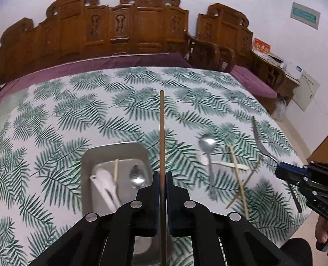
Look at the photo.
Prompt: Camera-to-pale chopstick at (x=116, y=169) range, in cm?
Response: 27.1

Prompt: What is the depth value of the spot at (x=75, y=58), in cm?
Response: 97.3

Prompt: Does the spot at (x=193, y=208) lie farther from the camera than the metal spoon at (x=137, y=176)?
Response: no

Prompt: Is the spot at (x=47, y=106) at less than 20 centimetres from the camera?
Response: no

Prompt: From this vantage point, how far off is the white plastic spoon at (x=106, y=182), in cm?
Response: 23.1

